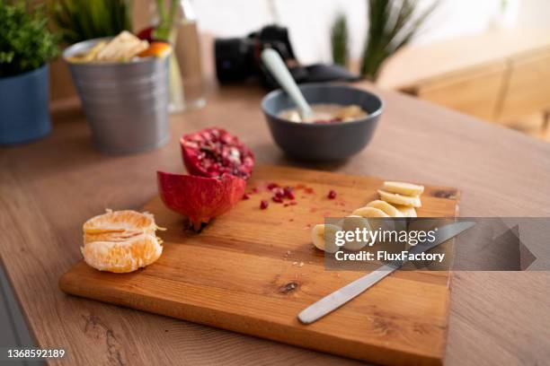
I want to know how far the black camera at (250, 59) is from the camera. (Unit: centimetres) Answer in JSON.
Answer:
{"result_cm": 131.9}
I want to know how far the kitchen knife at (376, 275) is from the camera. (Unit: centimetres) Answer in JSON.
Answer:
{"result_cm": 77.5}
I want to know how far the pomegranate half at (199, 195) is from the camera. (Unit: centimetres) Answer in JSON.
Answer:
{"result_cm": 85.2}
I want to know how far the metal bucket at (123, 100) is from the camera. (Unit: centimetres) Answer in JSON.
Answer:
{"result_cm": 102.4}
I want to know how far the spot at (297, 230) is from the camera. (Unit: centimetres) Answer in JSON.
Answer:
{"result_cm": 85.6}
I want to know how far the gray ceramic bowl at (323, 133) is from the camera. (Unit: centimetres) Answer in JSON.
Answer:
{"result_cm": 97.0}
